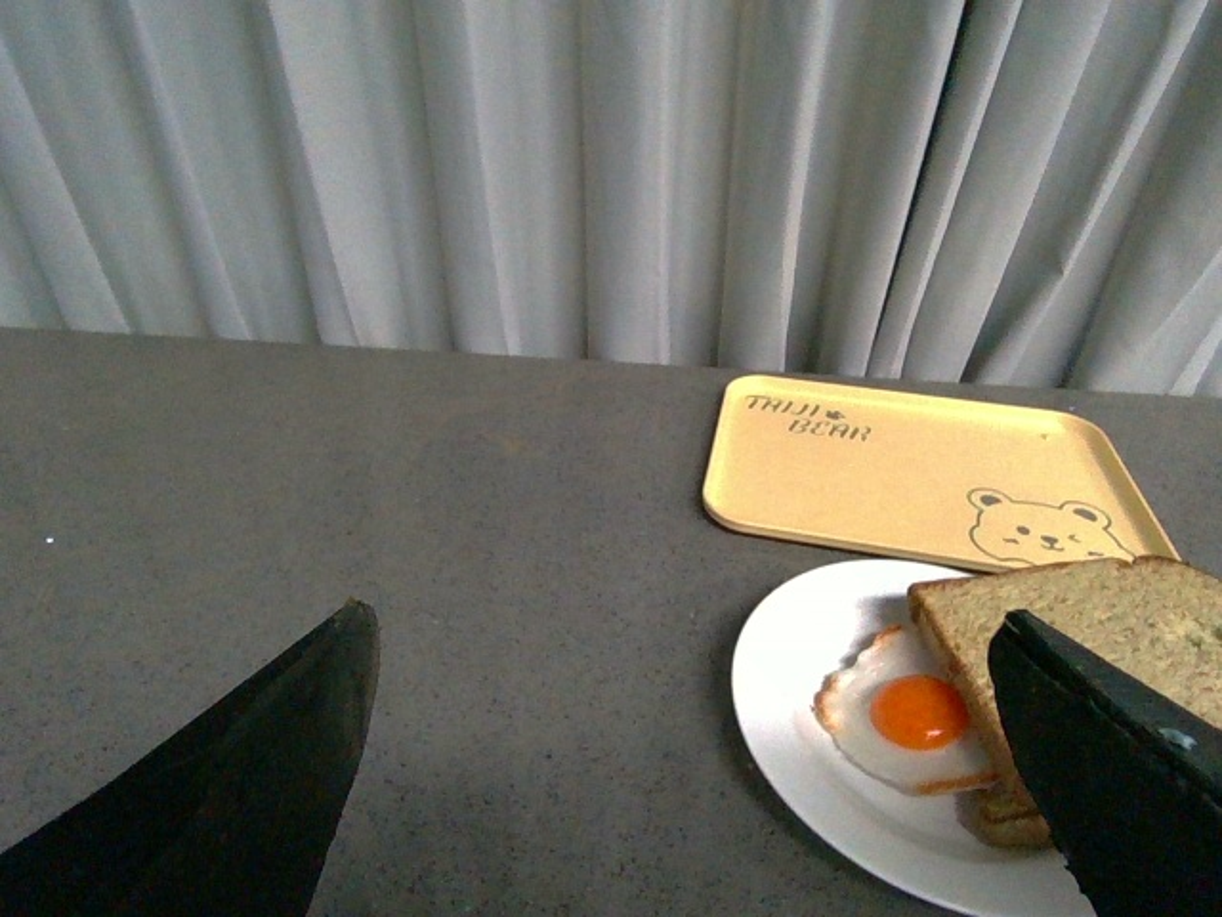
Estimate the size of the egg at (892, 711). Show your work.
Actual size ~ 7.9 cm
Opposite edges: (855, 658), (948, 792)
Apparent size = sqrt((948 - 855)**2 + (792 - 658)**2) = 163 px
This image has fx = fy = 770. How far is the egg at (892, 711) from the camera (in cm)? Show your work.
Distance = focal length * actual size / apparent size = 770 * 7.9 / 163 = 37.3 cm
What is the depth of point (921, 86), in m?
0.556
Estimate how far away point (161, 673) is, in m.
0.407
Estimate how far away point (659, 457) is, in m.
0.600
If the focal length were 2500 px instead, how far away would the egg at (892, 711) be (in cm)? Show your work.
Distance = focal length * actual size / apparent size = 2500 * 7.9 / 163 = 121.2 cm
